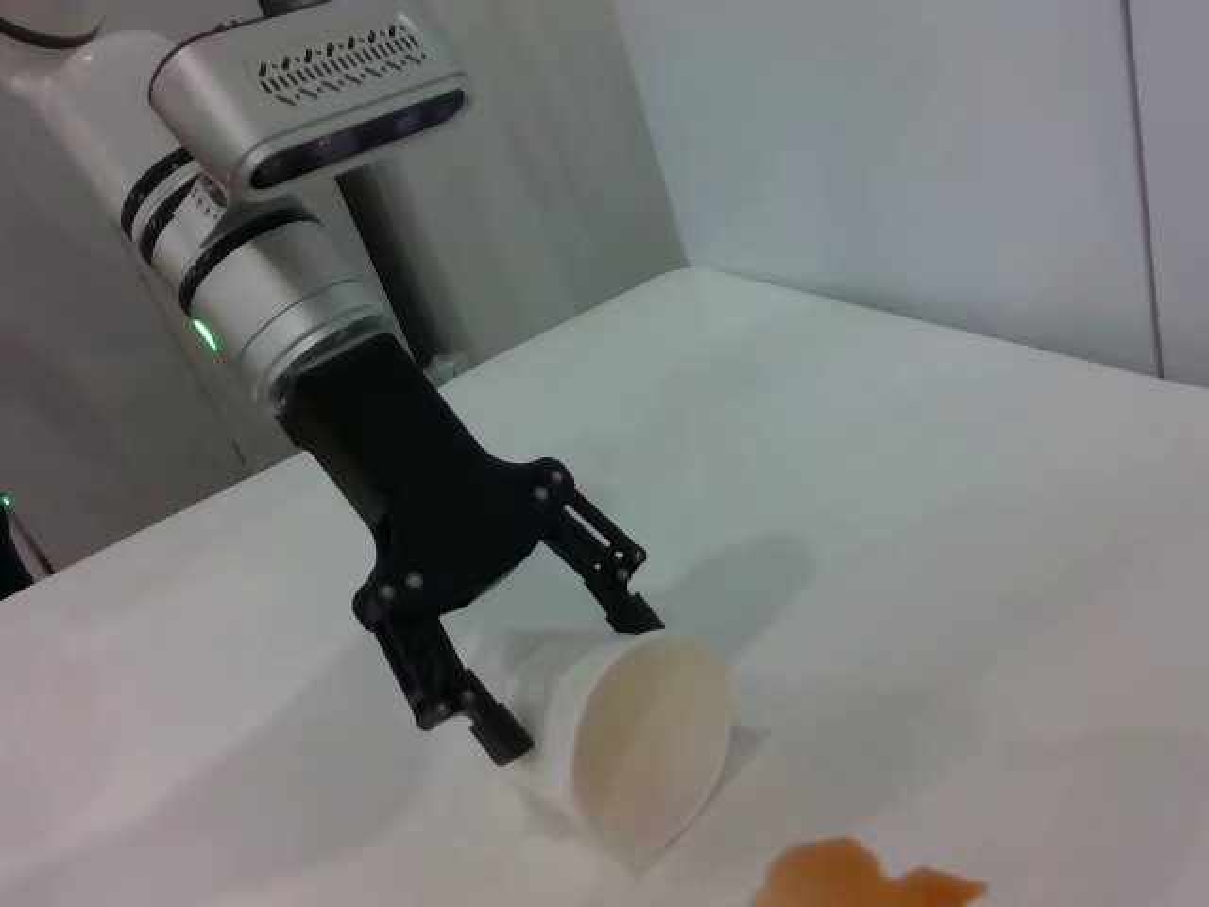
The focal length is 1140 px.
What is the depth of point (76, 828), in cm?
50.2
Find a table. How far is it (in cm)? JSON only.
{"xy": [909, 494], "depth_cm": 54.2}
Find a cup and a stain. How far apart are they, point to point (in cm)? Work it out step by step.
Cup: pixel (633, 747), depth ~ 38.4 cm
Stain: pixel (868, 875), depth ~ 36.3 cm
Difference in the image plane ~ 8.1 cm
Depth difference = 38.4 - 36.3 = 2.1 cm
Total distance = sqrt(difference in the image plane**2 + depth difference**2) = sqrt(8.1**2 + 2.1**2) = 8.4 cm
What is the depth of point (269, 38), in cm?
31.7
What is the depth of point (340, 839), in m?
0.446
